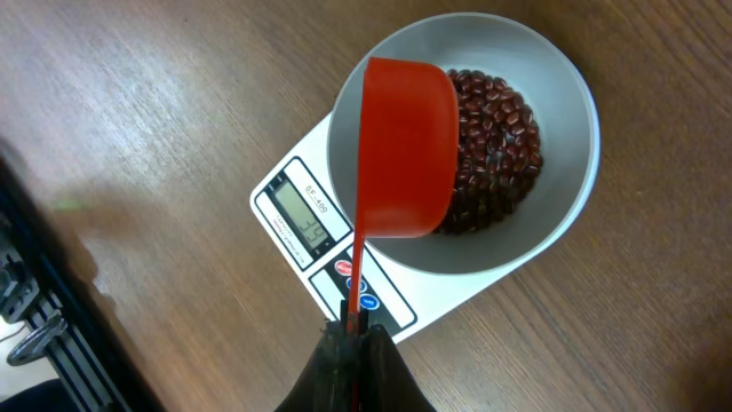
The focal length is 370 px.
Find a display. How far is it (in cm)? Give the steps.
Location: (295, 207)
Edges: (280, 185), (318, 243)
Size in pixels = √((318 - 280)² + (243 - 185)²) = 69 px
Real size ≈ 5.1 cm
Depth = focal length · real size / size in pixels = 370 · 5.1 / 69 = 27.3 cm
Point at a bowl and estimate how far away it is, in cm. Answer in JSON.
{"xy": [482, 41], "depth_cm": 17.7}
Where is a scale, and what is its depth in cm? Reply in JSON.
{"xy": [410, 295], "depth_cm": 24.6}
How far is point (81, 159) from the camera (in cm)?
36.3
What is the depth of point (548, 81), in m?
0.172
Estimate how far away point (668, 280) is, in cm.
22.0
